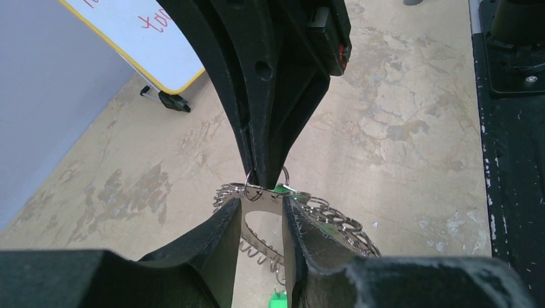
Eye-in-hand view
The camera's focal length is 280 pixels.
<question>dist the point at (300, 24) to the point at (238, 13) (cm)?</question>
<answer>~3.2 cm</answer>
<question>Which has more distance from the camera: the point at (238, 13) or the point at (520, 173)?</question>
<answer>the point at (520, 173)</answer>
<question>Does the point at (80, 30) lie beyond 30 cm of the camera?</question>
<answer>yep</answer>
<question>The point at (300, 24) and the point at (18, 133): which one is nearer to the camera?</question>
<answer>the point at (300, 24)</answer>
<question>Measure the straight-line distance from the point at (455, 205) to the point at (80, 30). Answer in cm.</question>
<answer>~76.4 cm</answer>
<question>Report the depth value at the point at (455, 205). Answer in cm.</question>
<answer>~26.6 cm</answer>
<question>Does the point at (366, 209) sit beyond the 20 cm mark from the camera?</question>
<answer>yep</answer>
